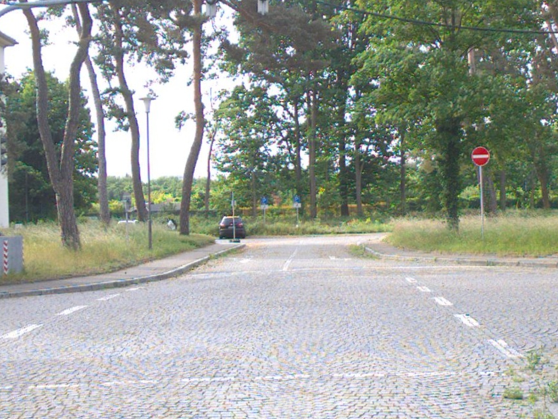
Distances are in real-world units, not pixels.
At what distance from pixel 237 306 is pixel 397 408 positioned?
9.44 metres

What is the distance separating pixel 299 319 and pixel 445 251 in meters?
21.5

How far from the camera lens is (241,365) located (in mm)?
10733

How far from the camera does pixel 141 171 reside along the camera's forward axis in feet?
204

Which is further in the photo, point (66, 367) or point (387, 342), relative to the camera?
point (387, 342)

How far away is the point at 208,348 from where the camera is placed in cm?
1219

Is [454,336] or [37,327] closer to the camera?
[454,336]

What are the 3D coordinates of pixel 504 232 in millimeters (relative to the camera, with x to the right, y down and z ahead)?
(7143, 706, 33348)

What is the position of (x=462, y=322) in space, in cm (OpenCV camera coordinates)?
(246, 144, 1417)

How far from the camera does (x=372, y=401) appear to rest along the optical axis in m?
8.58

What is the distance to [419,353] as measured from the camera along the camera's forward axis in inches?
441

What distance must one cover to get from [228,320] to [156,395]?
20.3ft

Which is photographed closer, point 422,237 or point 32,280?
point 32,280

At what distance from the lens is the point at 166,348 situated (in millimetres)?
12454

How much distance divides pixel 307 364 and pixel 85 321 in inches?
247

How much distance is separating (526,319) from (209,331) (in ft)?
14.0

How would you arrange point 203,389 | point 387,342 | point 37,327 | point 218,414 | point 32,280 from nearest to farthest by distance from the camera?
point 218,414, point 203,389, point 387,342, point 37,327, point 32,280

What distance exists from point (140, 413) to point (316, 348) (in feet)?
12.1

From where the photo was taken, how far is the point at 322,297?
18.9 m

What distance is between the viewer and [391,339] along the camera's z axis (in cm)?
1243

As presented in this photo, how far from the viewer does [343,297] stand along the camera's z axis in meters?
18.7

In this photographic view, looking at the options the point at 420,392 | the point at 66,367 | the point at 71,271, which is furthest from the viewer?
the point at 71,271

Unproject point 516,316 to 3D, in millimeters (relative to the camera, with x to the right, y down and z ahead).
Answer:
(3327, 1426, 14691)
